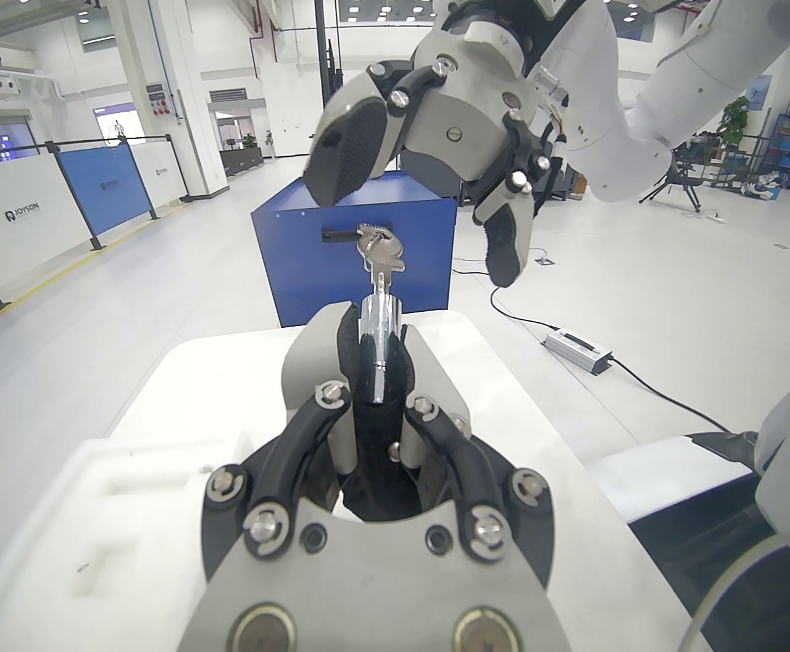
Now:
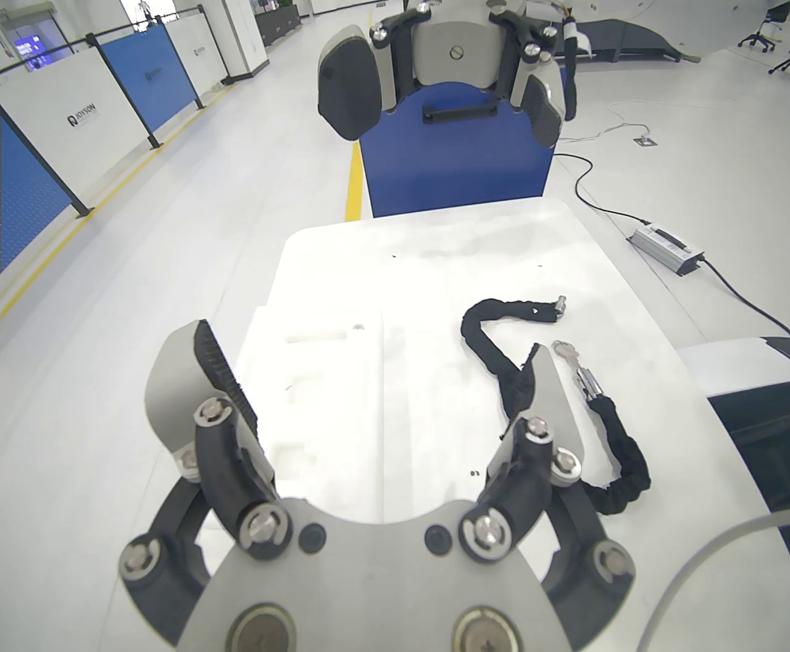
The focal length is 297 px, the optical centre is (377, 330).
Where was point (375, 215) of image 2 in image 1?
[282, 324]
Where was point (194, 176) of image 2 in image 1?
[128, 278]
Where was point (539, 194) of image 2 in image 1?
[444, 307]
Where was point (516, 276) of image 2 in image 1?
hidden
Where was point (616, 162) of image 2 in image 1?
[523, 278]
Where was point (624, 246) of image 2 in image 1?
[540, 350]
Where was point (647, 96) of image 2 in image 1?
[541, 227]
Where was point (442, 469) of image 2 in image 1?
out of view
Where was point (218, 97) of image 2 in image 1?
[174, 211]
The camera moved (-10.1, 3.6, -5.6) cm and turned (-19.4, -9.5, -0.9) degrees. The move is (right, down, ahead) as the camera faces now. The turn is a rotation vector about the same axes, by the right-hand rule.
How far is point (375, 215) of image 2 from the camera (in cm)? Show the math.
In image 1: (282, 324)
Lens distortion: small
With the camera's turn undone = (282, 324) rotated by (19.4, 9.5, 0.9) degrees = (331, 220)
Parallax in x = 331 − 375 = -44 px
Pixels from centre = 331 − 377 = -46 px
Depth = (focal length × move right − pixels from centre × move ahead) / parallax = (297 × (-10.1) − (-46) × (-5.6)) / (-44) = (-2999.7 − 257.6) / (-44) = -3257.3 / (-44) = 74.0 cm
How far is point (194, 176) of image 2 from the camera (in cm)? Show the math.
In image 1: (128, 278)
Lens distortion: too large to triangulate
Depth ≈ 261.2 cm
